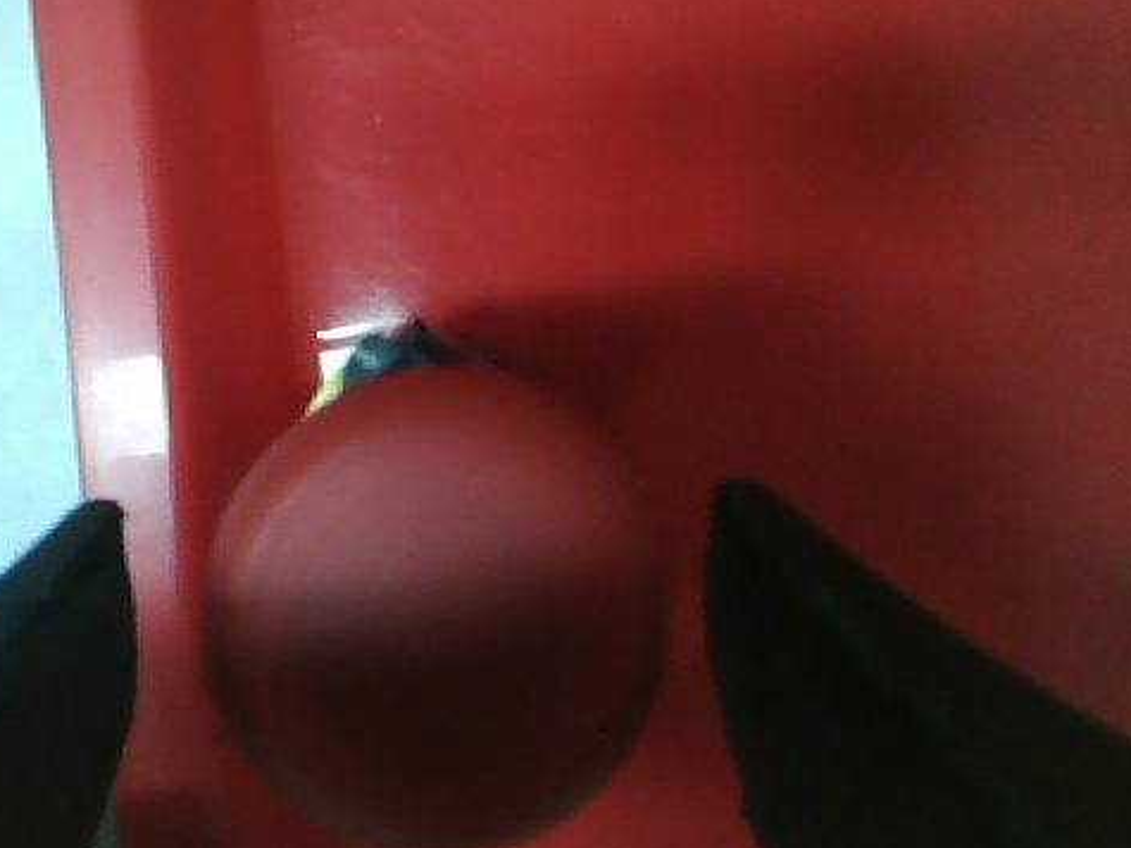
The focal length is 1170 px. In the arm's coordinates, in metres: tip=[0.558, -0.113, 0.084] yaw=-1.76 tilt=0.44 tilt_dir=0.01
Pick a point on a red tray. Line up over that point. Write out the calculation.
Red tray: at (725, 58)
Where the gripper would land: (444, 584)
Offset right in the image ≈ 0.038 m
Offset up in the image ≈ 0.063 m
Image right, in the arm's axes = (cos(yaw), sin(yaw)) = (cos(-1.76), sin(-1.76)) = (-0.188, -0.982)
Image up, in the arm's axes = (-sin(yaw), cos(yaw)) = (0.982, -0.188)
Move = offset right × image right + offset up × image up = 0.038 × (-0.188, -0.982) + 0.063 × (0.982, -0.188) = (0.055, -0.049) m
Goal = tip + move = (0.558, -0.113) + (0.055, -0.049) = (0.613, -0.162) m
Length of the move = √(0.055² + (-0.049)²) = 0.074 m
Lined up before moving (within 0.02 m)? 0.074 ≥ 0.02, so no
